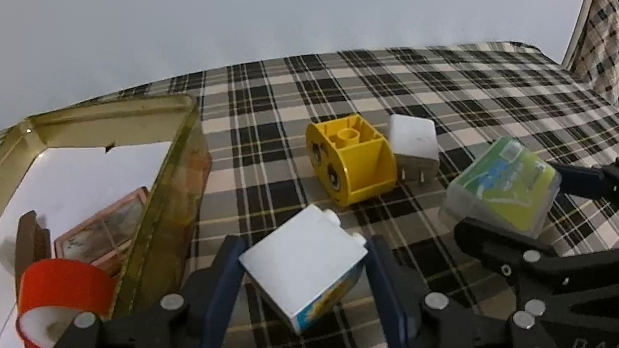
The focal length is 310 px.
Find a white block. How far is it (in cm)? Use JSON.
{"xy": [302, 266], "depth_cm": 11.5}
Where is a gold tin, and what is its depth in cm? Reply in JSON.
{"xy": [173, 173], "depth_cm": 15.3}
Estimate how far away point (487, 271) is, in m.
0.150
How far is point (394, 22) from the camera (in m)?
0.375
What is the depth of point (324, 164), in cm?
18.9
